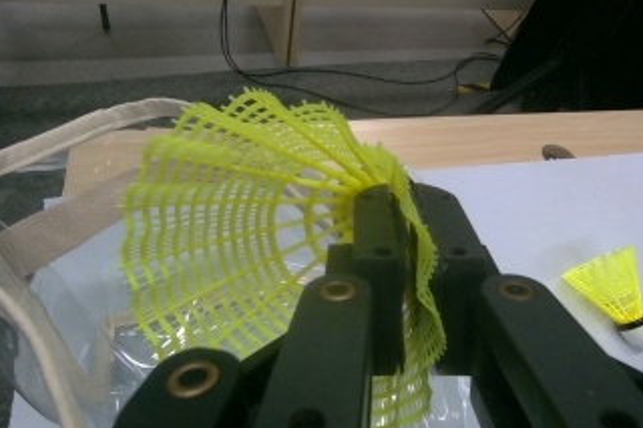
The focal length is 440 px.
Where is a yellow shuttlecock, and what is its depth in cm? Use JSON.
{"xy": [603, 278], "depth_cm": 36.3}
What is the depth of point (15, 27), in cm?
148.4
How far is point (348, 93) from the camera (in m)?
1.660
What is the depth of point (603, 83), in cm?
148.3
